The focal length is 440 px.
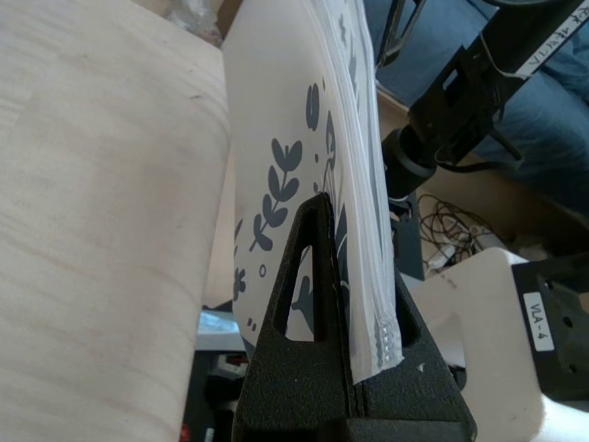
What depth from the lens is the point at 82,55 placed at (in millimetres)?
285

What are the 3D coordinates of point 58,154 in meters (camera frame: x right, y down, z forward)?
(-0.133, -0.038, 0.244)

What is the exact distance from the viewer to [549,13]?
0.386 metres

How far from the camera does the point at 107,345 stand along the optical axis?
20.8 cm

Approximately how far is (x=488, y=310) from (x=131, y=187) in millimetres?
255

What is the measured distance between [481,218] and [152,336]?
1.966 metres

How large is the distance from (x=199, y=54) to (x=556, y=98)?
4.991 ft

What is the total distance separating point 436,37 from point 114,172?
1.255 m

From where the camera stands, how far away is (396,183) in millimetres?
613

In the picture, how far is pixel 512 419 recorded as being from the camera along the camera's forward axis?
26.6 cm

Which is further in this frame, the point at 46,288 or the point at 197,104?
the point at 197,104

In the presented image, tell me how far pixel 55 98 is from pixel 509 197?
189.9 cm

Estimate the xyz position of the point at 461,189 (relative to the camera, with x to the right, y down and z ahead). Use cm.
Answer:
(69.7, -13.3, 182.7)

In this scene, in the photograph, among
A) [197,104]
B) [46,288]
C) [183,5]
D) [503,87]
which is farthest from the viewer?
[183,5]

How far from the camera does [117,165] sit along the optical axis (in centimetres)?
26.0

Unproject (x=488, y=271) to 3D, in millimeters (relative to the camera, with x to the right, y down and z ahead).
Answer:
(144, 37, 323)

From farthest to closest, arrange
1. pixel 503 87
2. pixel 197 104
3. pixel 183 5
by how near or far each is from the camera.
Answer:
1. pixel 183 5
2. pixel 503 87
3. pixel 197 104

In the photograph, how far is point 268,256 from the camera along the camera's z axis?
0.157 m

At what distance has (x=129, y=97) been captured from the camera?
290 mm

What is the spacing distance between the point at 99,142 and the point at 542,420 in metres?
0.310

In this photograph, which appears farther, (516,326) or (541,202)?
(541,202)

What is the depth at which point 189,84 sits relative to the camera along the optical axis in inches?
12.86

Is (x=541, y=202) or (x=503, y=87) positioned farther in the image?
(x=541, y=202)
